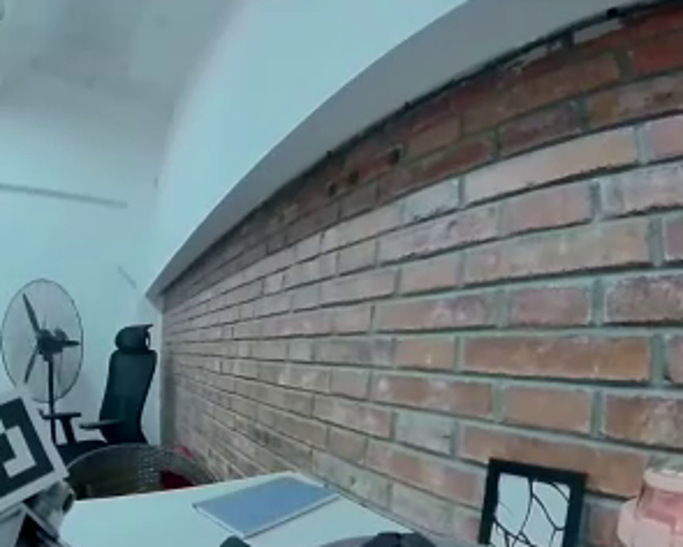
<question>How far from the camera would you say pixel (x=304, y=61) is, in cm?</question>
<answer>70.7 centimetres</answer>
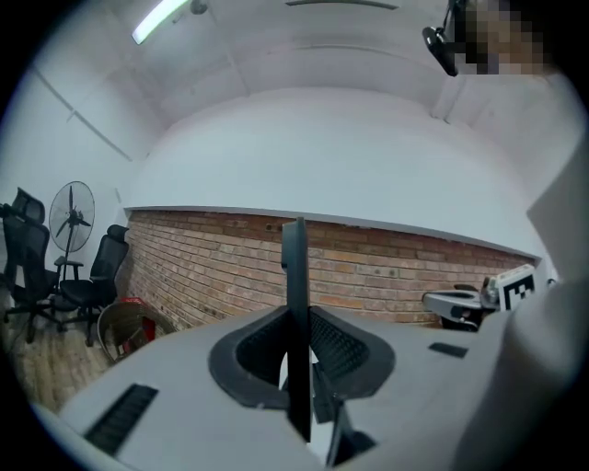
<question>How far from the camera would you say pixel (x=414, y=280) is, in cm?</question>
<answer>60.2 centimetres</answer>
